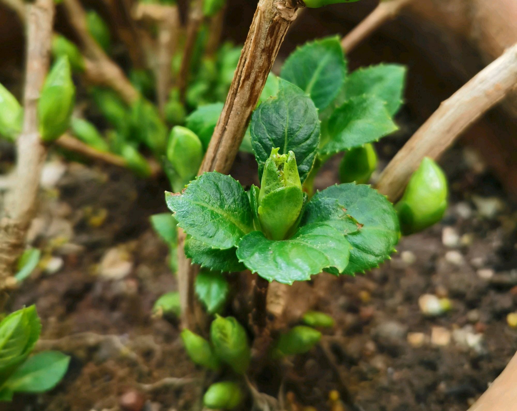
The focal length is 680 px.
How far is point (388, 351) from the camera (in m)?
0.237
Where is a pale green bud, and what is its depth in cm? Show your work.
Position in the image: (279, 196)
Opposite edges: (276, 239), (277, 148)
Size in the image = sqrt((277 - 276)^2 + (239 - 148)^2) = 91 px
Actual size ≈ 2.1 cm
Distance from the camera = focal length * actual size / size in the image = 680 * 2.1 / 91 = 15.7 cm
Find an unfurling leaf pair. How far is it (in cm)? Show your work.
Position in the image: (423, 198)
Opposite edges: (409, 233), (436, 164)
Size in the image = sqrt((436 - 409)^2 + (233 - 164)^2) = 74 px
Actual size ≈ 2.1 cm
Distance from the camera = focal length * actual size / size in the image = 680 * 2.1 / 74 = 19.3 cm
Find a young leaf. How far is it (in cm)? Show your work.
Position in the image: (294, 253)
Opposite edges: (238, 259), (349, 247)
Size in the image = sqrt((349 - 238)^2 + (259 - 247)^2) = 112 px
Actual size ≈ 2.5 cm
Distance from the camera = focal length * actual size / size in the image = 680 * 2.5 / 112 = 15.2 cm
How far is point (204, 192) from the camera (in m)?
0.161
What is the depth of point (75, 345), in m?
0.240
